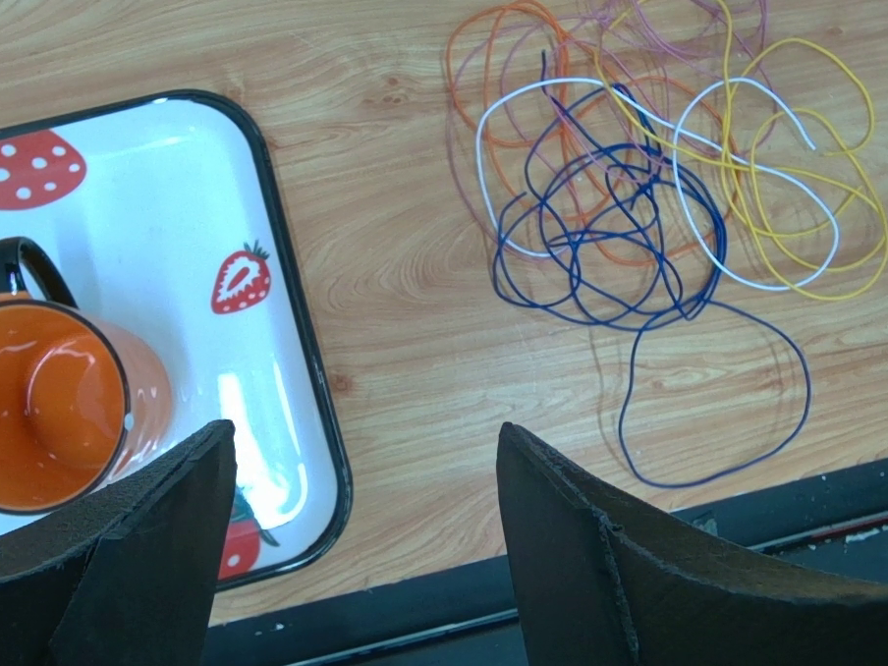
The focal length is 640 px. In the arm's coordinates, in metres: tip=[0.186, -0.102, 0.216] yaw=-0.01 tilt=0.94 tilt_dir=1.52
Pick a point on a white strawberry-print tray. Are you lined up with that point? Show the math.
White strawberry-print tray: at (159, 221)
Spot straight below the gripper: (347, 417)
Gap right in the image ≈ -0.105 m
Gap up in the image ≈ 0.107 m
Image right, in the arm's axes = (cos(yaw), sin(yaw)) = (cos(-0.01), sin(-0.01)) = (1.000, -0.010)
Image up, in the arm's axes = (-sin(yaw), cos(yaw)) = (0.010, 1.000)
Move = gap right × image right + gap up × image up = -0.105 × (1.000, -0.010) + 0.107 × (0.010, 1.000) = (-0.104, 0.108) m
New position = tip + move = (0.186, -0.102) + (-0.104, 0.108) = (0.082, 0.006) m
Length of the move = √((-0.104)² + 0.108²) = 0.150 m
Lined up (within 0.02 m)? 0.150 ≥ 0.02, so no
